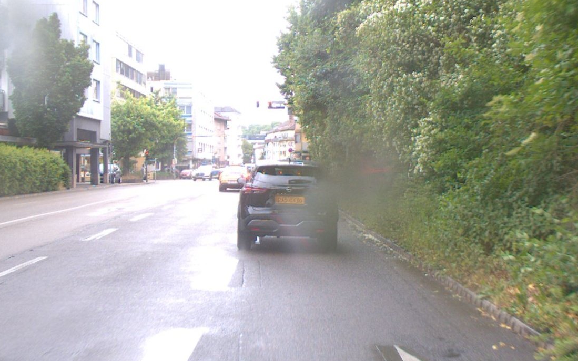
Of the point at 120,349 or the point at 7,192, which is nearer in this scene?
the point at 120,349

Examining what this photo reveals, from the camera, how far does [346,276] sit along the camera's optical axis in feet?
39.9

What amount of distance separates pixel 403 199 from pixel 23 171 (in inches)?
1173

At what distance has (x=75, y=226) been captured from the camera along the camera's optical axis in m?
20.4

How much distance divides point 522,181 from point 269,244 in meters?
4.77

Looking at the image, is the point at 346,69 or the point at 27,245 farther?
the point at 346,69

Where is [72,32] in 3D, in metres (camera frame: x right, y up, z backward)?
(-14.45, 9.47, -57.08)

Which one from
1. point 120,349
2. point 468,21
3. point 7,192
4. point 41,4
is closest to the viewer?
point 120,349

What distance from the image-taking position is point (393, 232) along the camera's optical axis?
16252mm

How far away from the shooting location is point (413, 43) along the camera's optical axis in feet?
57.2

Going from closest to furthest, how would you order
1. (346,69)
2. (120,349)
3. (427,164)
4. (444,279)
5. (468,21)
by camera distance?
(120,349) → (444,279) → (427,164) → (468,21) → (346,69)

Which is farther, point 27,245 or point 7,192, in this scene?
point 7,192

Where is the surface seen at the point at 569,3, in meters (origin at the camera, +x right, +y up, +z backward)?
(2.05, 1.23, -6.12)

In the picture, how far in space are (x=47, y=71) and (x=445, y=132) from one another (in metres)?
41.4

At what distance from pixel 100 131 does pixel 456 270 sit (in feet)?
184

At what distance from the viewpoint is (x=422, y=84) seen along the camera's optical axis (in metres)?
14.5

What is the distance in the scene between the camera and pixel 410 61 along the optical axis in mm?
15692

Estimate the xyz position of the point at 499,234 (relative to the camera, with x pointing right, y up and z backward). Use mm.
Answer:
(2756, -673, -11052)

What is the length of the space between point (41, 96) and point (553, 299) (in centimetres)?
4721

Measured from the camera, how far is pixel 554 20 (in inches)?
263

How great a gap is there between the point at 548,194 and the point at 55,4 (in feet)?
167

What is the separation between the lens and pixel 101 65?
64.0 metres

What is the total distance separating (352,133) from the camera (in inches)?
977
